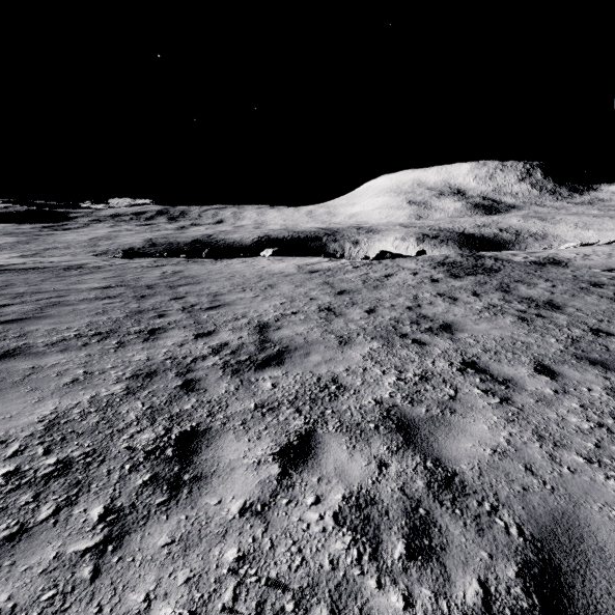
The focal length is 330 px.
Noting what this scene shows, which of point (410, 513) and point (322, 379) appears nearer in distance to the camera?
point (410, 513)

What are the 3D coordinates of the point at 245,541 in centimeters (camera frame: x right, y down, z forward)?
(-40, 149, 210)

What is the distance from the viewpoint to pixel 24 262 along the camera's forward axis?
61.8ft

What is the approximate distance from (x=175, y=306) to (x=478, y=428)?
7.78 m

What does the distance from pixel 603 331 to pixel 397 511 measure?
23.9 ft

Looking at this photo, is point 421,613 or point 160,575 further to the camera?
point 160,575

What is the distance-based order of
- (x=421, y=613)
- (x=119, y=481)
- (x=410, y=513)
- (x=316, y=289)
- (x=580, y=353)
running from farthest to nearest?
(x=316, y=289)
(x=580, y=353)
(x=119, y=481)
(x=410, y=513)
(x=421, y=613)

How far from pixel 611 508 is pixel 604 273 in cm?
1510

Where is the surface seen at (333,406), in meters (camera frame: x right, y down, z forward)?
(0.30, 1.15, 3.84)

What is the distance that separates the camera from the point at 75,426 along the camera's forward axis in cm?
332

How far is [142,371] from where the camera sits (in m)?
4.68

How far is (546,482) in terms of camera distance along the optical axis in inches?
104

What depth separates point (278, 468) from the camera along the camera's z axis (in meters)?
2.79

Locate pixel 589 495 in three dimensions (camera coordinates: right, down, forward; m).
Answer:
(2.17, 1.45, 2.53)

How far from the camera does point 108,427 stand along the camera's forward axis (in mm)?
3324

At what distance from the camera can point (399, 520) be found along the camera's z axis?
2.27m

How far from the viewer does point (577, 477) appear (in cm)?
272

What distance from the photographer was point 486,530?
2.20m

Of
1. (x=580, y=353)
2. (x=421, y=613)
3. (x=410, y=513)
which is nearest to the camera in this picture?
(x=421, y=613)

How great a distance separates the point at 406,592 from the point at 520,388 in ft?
11.2

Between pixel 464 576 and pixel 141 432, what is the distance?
2901mm

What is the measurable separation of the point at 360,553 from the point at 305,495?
585 millimetres

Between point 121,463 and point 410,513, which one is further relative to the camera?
point 121,463
